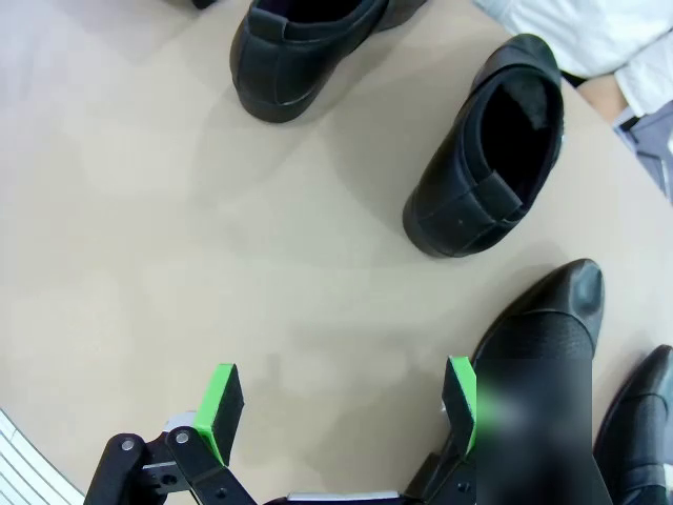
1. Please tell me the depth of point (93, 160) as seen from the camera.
254 mm or so.
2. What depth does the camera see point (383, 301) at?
It's roughly 270 mm from the lens.
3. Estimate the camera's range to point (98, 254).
Depth: 245 mm.
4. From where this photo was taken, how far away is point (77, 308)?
Roughly 236 mm from the viewpoint.
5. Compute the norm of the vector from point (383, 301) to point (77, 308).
Roughly 227 mm in a straight line.
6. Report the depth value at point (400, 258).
I'd say 277 mm.
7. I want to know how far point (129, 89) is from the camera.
Maybe 267 mm.
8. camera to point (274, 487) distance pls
The camera is 237 mm from point (274, 487).
